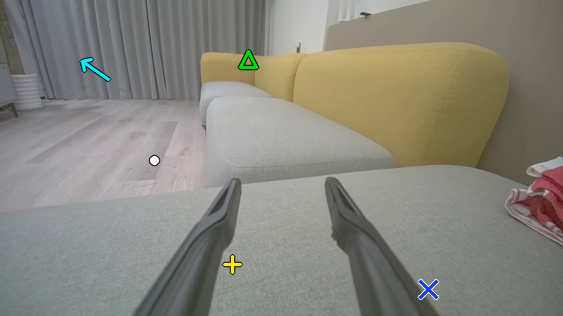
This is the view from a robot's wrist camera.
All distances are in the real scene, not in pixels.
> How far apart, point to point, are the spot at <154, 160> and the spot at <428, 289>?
About 1.38m
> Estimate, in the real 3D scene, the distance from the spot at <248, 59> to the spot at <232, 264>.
About 2.68m
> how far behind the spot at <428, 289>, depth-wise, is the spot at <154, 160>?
About 1.06m
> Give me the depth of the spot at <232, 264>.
About 0.20m
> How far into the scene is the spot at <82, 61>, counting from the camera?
About 2.61m
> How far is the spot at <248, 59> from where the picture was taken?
About 2.48m
